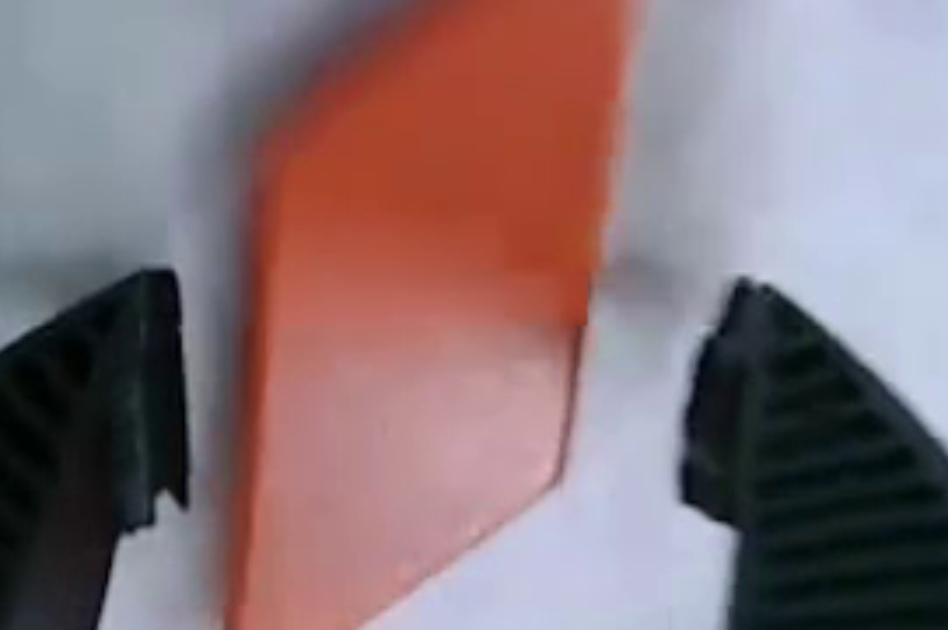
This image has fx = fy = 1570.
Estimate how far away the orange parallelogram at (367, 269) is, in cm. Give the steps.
True span ≈ 2.6 cm
Opposite edges: (245, 252), (588, 300)
Apparent span = sqrt((588 - 245)^2 + (300 - 252)^2) = 346 px
Depth = focal length * true span / apparent span = 1570 * 2.6 / 346 = 11.8 cm
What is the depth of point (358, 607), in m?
0.127
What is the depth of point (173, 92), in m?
0.117
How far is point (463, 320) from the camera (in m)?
0.118
